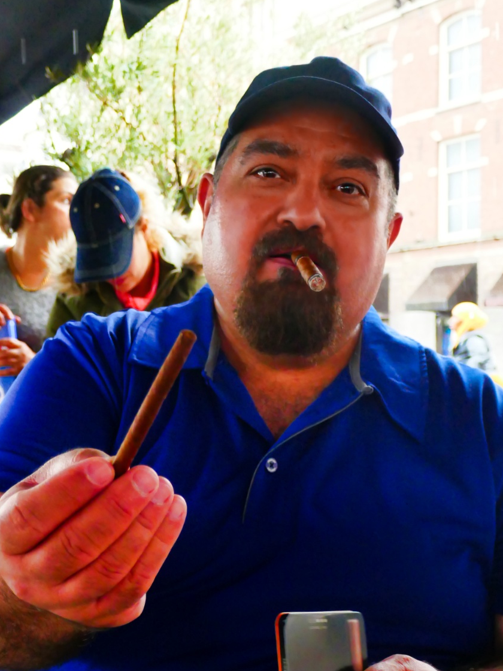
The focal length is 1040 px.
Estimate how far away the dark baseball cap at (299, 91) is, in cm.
87.0
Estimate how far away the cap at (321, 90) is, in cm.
87.0
